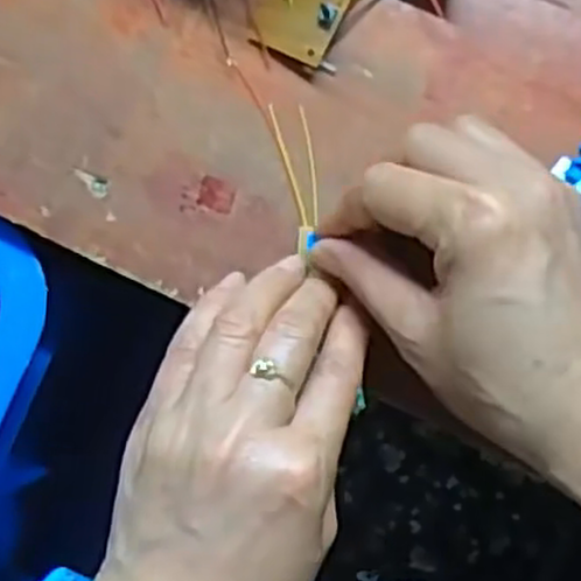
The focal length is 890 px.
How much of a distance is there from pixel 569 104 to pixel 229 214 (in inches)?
5.45

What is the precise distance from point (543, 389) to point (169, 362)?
4.90 inches

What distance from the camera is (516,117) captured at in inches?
13.51

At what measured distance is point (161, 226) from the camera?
1.141ft

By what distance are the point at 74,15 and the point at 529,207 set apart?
0.651ft

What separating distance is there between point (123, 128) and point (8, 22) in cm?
6.3

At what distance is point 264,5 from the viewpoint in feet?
1.144

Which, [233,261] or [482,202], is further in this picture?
[233,261]

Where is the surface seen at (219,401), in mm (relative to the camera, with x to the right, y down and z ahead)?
(-22, 36, 283)

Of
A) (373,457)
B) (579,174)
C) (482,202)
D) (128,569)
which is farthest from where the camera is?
(373,457)

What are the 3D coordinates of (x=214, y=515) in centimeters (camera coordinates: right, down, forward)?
(-2.3, 6.9, 27.1)

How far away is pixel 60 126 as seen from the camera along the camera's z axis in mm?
352

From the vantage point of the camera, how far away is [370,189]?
0.939 ft

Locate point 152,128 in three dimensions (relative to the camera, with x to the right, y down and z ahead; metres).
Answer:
(-0.053, -0.062, 0.349)

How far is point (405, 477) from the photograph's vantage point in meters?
0.423

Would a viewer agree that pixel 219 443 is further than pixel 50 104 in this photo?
No

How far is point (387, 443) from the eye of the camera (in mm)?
423

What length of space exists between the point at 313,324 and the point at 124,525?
3.55 inches

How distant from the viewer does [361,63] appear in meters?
0.348

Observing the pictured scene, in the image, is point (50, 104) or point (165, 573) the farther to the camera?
point (50, 104)

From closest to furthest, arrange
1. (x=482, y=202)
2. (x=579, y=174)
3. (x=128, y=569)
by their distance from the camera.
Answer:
(x=482, y=202) → (x=128, y=569) → (x=579, y=174)

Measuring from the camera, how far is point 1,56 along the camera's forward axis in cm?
35.7

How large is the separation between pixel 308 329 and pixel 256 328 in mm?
18
